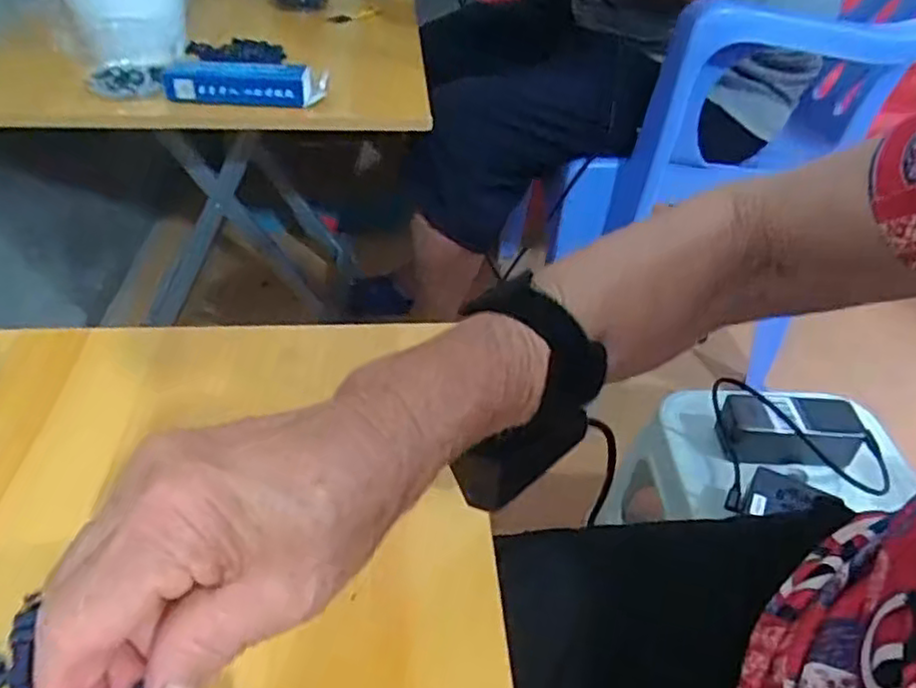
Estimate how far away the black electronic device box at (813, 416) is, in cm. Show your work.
Opposite edges: (723, 425), (865, 431)
Real size ≈ 14.4 cm
Size in the image = √((865 - 723)² + (431 - 425)²) = 142 px
Focal length ≈ 680 px
Depth = focal length · real size / size in the image = 680 · 14.4 / 142 = 69.0 cm
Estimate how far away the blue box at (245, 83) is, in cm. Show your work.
Opposite edges: (162, 80), (327, 88)
Real size ≈ 17.9 cm
Size in the image = √((327 - 162)² + (88 - 80)²) = 165 px
Depth = focal length · real size / size in the image = 680 · 17.9 / 165 = 73.8 cm
